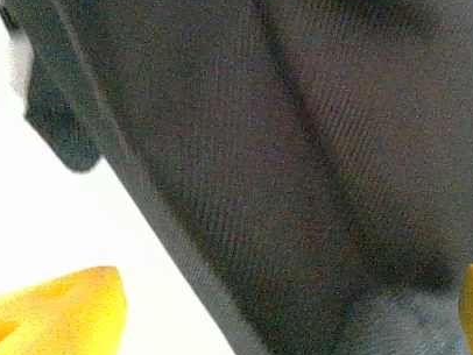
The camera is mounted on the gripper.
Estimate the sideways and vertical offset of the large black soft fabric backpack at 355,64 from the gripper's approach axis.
You'd move 0.6 in right and 1.5 in up.
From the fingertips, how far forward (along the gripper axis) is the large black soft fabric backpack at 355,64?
1.1 in from the fingertips.
